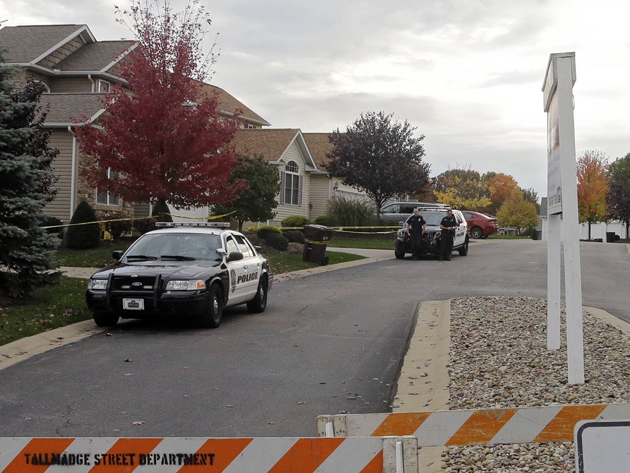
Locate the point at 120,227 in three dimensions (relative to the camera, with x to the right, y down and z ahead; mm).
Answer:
(-6619, -289, 31749)

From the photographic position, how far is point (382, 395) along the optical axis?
915 centimetres

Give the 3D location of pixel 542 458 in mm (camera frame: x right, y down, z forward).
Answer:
(1557, 1514, 6274)

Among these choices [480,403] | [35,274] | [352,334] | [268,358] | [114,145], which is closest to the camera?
[480,403]

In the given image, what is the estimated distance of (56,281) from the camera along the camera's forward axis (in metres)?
16.5

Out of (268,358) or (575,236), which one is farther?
(268,358)

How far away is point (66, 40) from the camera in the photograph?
120 ft

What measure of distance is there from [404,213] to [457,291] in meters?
27.0

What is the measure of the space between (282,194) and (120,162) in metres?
21.3

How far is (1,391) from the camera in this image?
30.1 ft

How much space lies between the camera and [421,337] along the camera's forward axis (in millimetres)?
12689

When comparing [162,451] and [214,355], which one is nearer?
[162,451]

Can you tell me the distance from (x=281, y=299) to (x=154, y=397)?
9.12m

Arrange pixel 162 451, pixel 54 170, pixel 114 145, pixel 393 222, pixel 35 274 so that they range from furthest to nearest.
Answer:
pixel 393 222
pixel 54 170
pixel 114 145
pixel 35 274
pixel 162 451

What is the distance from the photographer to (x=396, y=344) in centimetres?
1253

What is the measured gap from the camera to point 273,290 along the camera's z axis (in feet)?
64.9

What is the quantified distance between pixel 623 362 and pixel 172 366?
16.4 ft

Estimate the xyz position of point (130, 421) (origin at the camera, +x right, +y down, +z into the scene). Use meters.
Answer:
(-1.59, 1.60, 7.96)

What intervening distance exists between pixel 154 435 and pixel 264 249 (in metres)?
21.8

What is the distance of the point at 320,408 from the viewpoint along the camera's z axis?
8519mm

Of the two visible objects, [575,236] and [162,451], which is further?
[575,236]

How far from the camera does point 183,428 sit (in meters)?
7.75

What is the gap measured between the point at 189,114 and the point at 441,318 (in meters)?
14.0
